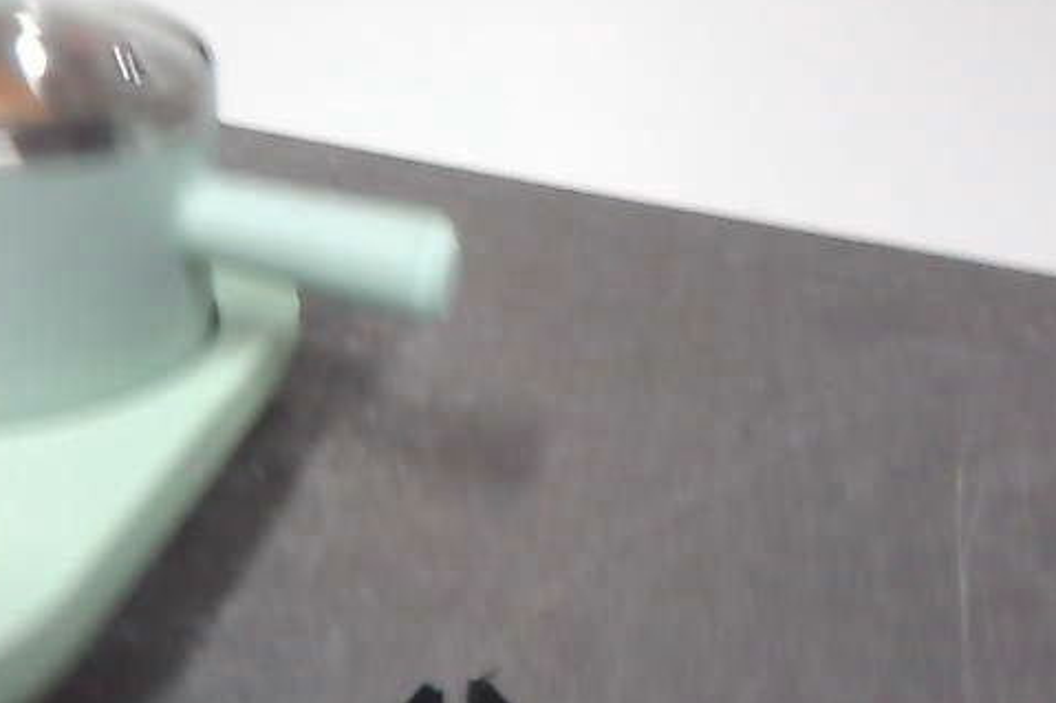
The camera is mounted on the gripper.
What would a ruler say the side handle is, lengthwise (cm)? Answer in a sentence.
It measures roughly 8.5 centimeters.

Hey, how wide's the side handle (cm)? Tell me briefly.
Something like 3.1 centimeters.

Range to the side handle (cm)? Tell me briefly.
About 29.0 centimeters from the camera.

